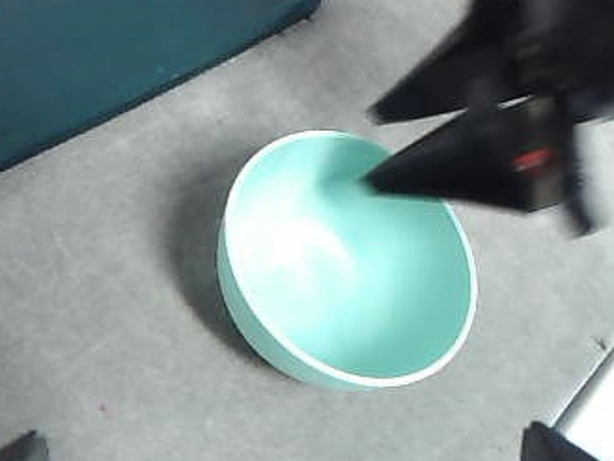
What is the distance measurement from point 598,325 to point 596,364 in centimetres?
2.5

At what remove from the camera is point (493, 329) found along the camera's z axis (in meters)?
0.45

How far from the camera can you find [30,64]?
0.40 m

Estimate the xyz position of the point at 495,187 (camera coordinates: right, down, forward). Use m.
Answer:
(0.076, -0.017, 0.343)

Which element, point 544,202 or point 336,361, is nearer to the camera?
point 544,202

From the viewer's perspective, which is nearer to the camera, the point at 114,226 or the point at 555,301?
the point at 114,226

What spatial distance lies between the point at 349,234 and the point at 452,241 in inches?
2.26

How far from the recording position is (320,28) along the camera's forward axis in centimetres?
49.7

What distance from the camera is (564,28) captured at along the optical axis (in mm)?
323

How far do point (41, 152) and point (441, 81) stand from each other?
18.3cm

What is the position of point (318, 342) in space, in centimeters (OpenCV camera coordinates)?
(0.5, 5.3, 39.7)

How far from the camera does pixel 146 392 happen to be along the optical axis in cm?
35.2

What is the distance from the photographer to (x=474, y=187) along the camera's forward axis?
0.35 meters

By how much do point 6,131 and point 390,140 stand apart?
209mm

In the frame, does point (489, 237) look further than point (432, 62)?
Yes

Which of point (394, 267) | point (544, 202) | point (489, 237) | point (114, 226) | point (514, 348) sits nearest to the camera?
point (544, 202)

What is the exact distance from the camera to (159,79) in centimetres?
42.4

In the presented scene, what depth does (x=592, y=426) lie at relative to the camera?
1.467 ft

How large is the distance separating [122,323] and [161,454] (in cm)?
5.8

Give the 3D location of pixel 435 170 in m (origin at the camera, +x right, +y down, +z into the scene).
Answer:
(0.054, -0.025, 0.359)

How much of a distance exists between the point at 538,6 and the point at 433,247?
0.383ft

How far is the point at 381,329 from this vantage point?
0.40 meters

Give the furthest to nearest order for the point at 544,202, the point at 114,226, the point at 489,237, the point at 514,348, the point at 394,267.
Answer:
the point at 489,237 > the point at 514,348 > the point at 394,267 > the point at 114,226 > the point at 544,202
